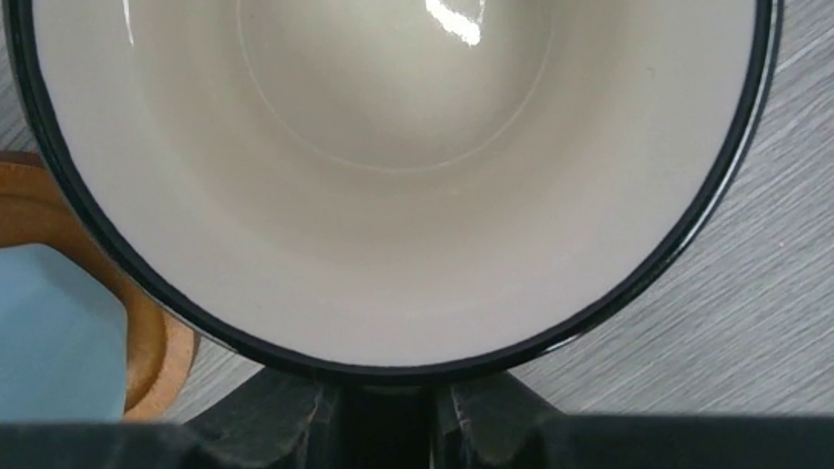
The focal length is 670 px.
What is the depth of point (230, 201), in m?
0.106
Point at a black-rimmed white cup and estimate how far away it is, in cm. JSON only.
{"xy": [391, 72], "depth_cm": 15.6}
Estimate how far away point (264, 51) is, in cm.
14.4
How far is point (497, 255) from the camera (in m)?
0.101
